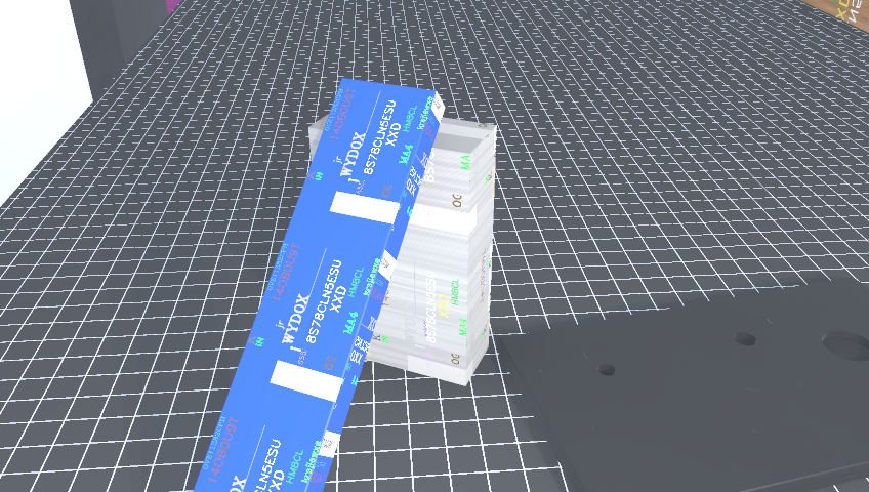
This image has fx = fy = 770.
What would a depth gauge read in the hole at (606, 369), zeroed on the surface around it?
Around 0.5 cm.
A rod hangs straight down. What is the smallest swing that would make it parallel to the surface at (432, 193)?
Around 0 degrees.
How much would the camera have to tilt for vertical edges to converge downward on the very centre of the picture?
Around 60 degrees.
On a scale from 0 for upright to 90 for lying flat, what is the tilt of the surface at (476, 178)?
Around 0 degrees.
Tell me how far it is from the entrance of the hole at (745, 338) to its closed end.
Around 0.4 cm.
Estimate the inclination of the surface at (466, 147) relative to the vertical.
Around 89 degrees.
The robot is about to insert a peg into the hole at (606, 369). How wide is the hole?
Around 0.9 cm.
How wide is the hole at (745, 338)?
Around 1.1 cm.
